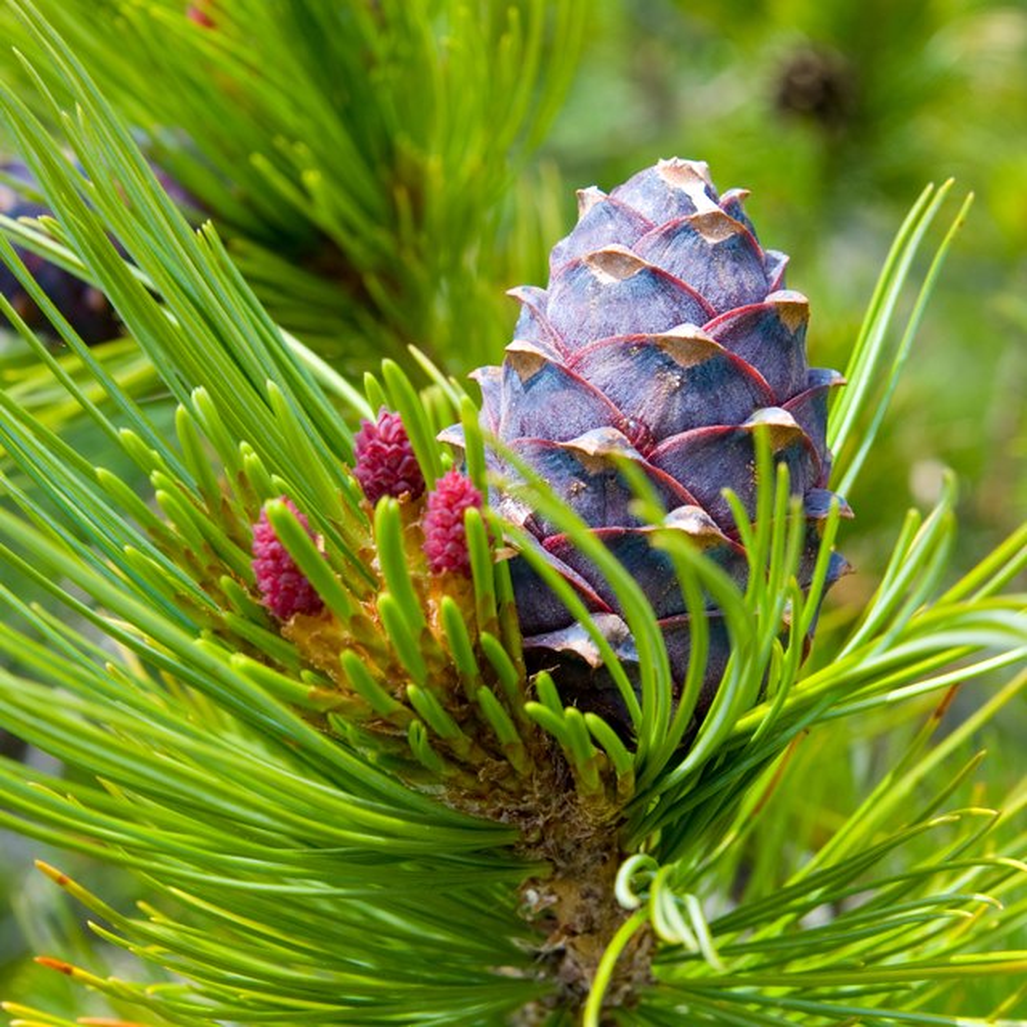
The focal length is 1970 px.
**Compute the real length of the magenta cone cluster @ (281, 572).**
~1.2 cm

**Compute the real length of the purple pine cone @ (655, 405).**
~6.6 cm

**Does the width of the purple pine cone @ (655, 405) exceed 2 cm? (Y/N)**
Y

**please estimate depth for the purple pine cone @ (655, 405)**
~23.3 cm

